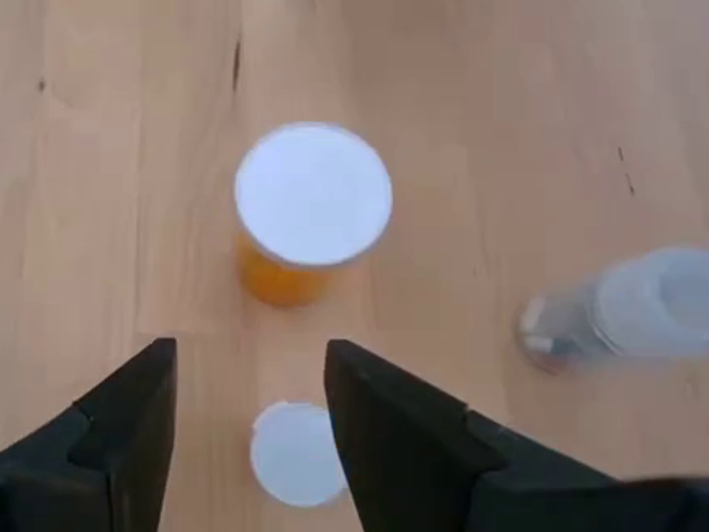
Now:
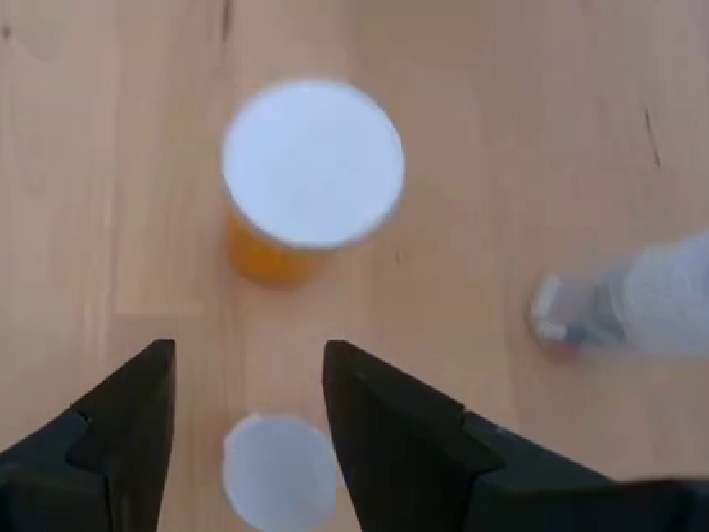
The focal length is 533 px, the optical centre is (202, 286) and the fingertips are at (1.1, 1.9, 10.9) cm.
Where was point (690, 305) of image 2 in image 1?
[653, 313]
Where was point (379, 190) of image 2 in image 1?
[369, 217]
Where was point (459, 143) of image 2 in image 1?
[446, 175]
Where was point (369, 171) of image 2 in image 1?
[360, 199]
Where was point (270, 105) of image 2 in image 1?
[275, 145]
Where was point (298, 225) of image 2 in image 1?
[301, 246]
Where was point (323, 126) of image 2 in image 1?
[320, 164]
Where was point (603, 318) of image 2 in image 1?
[584, 331]
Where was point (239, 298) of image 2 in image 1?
[250, 314]
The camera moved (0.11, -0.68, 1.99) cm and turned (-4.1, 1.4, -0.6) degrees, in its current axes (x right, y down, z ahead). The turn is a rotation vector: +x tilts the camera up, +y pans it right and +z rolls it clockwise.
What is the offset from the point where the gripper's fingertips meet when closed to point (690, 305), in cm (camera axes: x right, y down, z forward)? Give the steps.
Same point in image 1: (653, 313)
Lens distortion: small
Corrected for the turn = (653, 313) rotated by (4.1, -1.4, 0.6) degrees = (630, 279)
Disparity in x = 630 - 690 = -60 px
Pixels from centre = 630 - 202 = 428 px
Depth = (focal length * move right - pixels from centre * move ahead) / disparity = (533 * 0.11 - 428 * 1.99) / (-60) = (58.63 - 851.72) / (-60) = -793.09 / (-60) = 13.2 cm
Right of the camera = (x - centre x) * depth / focal length = (690 - 202) * 13.2 / 533 = 12.1 cm
Down from the camera = (y - centre y) * depth / focal length = (305 - 286) * 13.2 / 533 = 0.5 cm
From the fingertips = (right, down, depth) - fingertips = (12.1, 0.5, 13.2) - (1.1, 1.9, 10.9) = (11.0, -1.4, 2.3) cm
Between the fingers? no
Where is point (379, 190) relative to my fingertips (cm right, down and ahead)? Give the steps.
Same point in image 1: (369, 217)
Lens distortion: small
Corrected for the turn = (369, 217) rotated by (4.1, -1.4, 0.6) degrees = (358, 180)
Disparity in x = 358 - 379 = -21 px
Pixels from centre = 358 - 202 = 156 px
Depth = (focal length * move right - pixels from centre * move ahead) / disparity = (533 * 0.11 - 156 * 1.99) / (-21) = (58.63 - 310.44) / (-21) = -251.81 / (-21) = 12.0 cm
Right of the camera = (x - centre x) * depth / focal length = (379 - 202) * 12.0 / 533 = 4.0 cm
Down from the camera = (y - centre y) * depth / focal length = (190 - 286) * 12.0 / 533 = -2.2 cm
From the fingertips = (right, down, depth) - fingertips = (4.0, -2.2, 12.0) - (1.1, 1.9, 10.9) = (2.9, -4.1, 1.1) cm
Between the fingers? no
